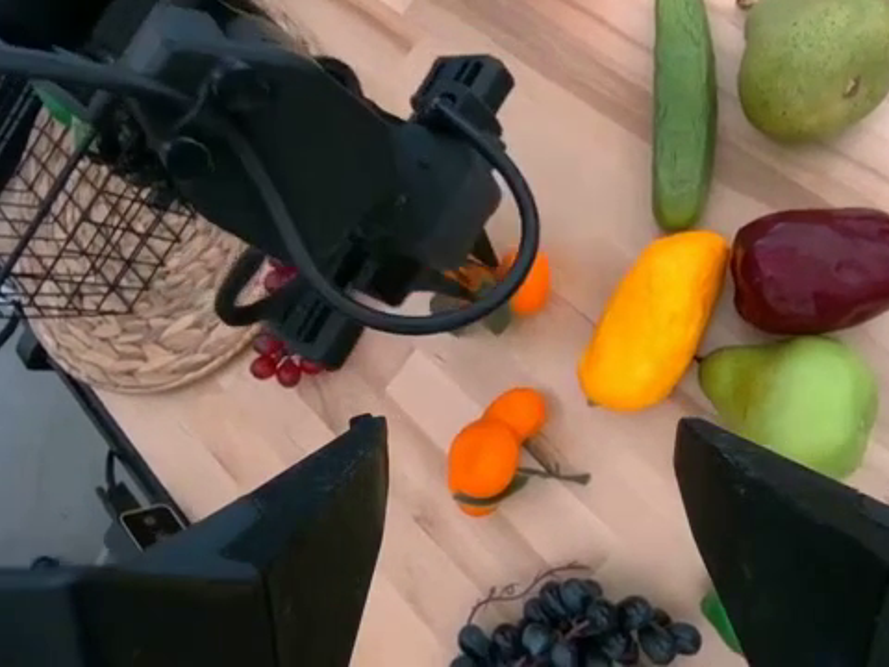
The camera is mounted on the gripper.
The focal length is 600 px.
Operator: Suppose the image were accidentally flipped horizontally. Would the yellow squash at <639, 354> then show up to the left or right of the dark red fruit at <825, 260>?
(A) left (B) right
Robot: B
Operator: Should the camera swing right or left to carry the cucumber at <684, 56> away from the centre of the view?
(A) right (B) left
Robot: B
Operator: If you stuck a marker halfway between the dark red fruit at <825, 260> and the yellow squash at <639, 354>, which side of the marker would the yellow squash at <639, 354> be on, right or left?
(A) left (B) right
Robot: A
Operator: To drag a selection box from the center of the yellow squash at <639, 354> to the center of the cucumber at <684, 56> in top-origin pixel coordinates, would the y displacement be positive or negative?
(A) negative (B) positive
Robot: A
